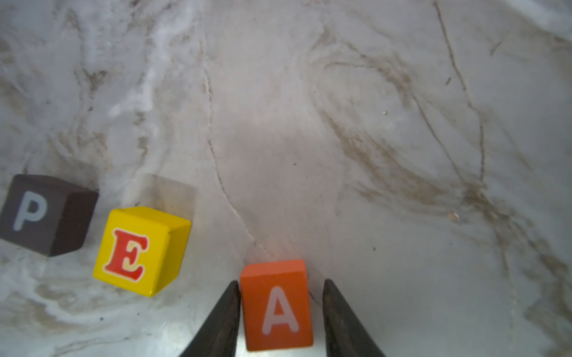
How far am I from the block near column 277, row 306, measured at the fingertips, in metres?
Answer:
0.011 metres in a straight line.
